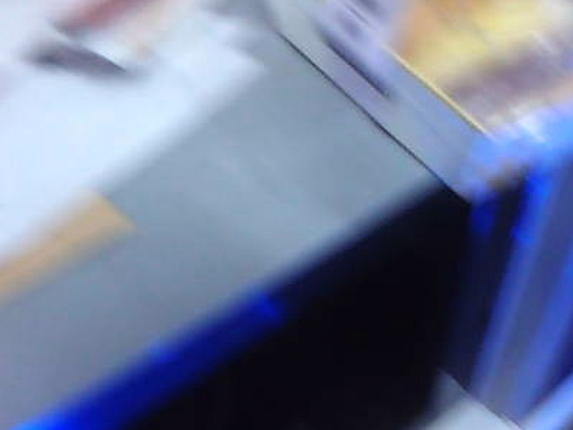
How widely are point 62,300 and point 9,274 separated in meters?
0.018

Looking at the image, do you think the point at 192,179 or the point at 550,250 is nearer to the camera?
the point at 192,179

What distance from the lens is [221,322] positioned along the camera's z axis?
0.565 ft

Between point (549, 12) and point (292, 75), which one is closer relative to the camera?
point (549, 12)

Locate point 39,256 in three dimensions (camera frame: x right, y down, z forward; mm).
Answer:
(-68, 12, 185)

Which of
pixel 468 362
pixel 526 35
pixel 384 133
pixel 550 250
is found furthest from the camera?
pixel 468 362

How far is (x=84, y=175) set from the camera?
21.0 centimetres

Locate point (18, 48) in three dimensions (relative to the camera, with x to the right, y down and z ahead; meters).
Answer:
(-0.105, -0.065, 0.266)

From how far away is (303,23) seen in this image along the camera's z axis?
0.249 metres

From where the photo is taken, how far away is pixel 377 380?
0.391m

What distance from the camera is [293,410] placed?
1.269 ft

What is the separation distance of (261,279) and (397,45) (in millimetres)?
81

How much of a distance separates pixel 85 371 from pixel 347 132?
0.386 feet

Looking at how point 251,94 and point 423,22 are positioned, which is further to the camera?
point 251,94

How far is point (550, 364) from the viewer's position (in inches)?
13.93

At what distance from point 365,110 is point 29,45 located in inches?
5.39

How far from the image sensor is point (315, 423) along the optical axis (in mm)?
380

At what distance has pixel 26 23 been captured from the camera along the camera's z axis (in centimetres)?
28.3

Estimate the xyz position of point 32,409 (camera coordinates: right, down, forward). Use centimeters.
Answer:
(-5.8, 4.5, 15.2)

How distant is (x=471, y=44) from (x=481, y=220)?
9.6 centimetres

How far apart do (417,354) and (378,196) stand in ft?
0.567

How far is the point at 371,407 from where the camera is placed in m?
0.385

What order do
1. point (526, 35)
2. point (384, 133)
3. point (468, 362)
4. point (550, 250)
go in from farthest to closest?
point (468, 362), point (550, 250), point (384, 133), point (526, 35)
